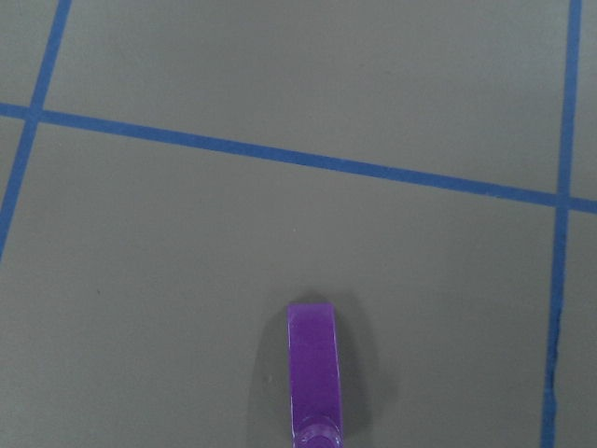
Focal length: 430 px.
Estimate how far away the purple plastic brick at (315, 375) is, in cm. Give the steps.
Real size ≈ 3.1 cm
Opposite edges: (290, 377), (339, 374)
Size in pixels = sqrt((339 - 290)^2 + (377 - 374)^2) = 49 px
Depth = focal length * real size / size in pixels = 430 * 3.1 / 49 = 27.2 cm
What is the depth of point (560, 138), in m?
0.33
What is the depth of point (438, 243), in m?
0.31
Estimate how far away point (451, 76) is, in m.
0.33
